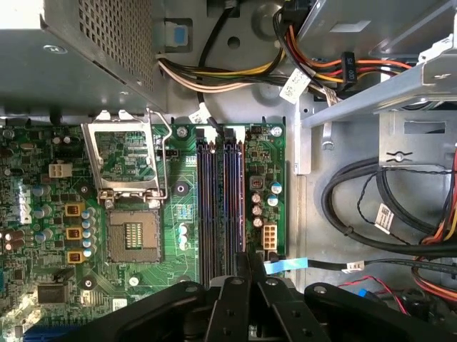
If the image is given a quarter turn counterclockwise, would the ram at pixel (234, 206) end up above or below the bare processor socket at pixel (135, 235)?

Above

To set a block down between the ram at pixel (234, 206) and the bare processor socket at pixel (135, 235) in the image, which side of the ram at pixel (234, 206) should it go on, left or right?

Left

